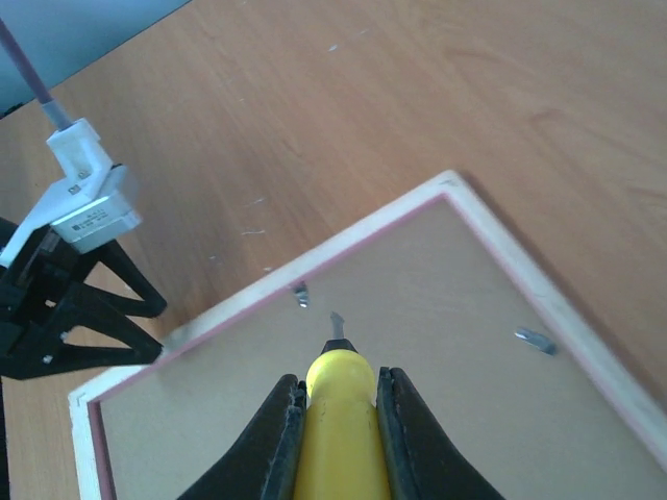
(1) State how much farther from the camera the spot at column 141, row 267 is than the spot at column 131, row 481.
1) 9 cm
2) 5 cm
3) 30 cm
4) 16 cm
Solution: 1)
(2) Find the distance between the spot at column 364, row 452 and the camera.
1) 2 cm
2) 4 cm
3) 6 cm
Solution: 3)
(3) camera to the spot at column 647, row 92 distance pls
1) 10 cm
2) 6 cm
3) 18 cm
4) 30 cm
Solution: 4)
